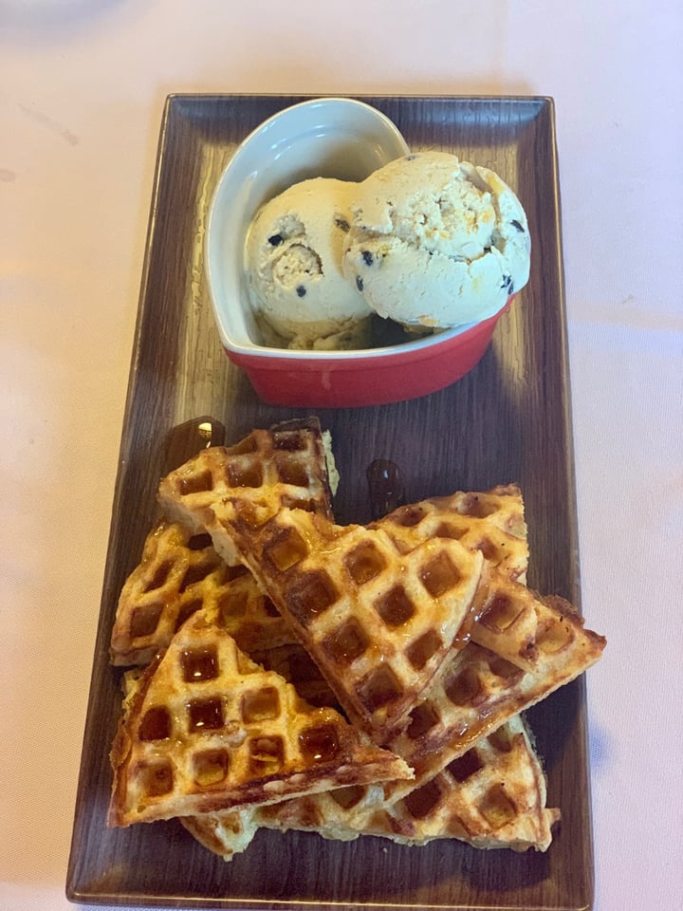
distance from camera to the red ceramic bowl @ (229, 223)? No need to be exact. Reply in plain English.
The estimated depth of the red ceramic bowl @ (229, 223) from the camera is 435 mm.

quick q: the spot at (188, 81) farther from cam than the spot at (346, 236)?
yes

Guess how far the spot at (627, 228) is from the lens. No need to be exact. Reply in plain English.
The camera sees the spot at (627, 228) at a depth of 511 mm.

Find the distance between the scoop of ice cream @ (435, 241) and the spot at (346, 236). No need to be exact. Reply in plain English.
The real-world distance between the scoop of ice cream @ (435, 241) and the spot at (346, 236) is approximately 38 mm.

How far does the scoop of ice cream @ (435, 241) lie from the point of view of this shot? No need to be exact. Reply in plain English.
The scoop of ice cream @ (435, 241) is at a depth of 397 mm.

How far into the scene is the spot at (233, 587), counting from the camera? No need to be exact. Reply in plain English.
Measured from the camera, the spot at (233, 587) is 422 mm away.

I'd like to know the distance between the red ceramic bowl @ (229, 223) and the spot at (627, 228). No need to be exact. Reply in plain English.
Measured in 3D, the distance from the red ceramic bowl @ (229, 223) to the spot at (627, 228) is 192 mm.

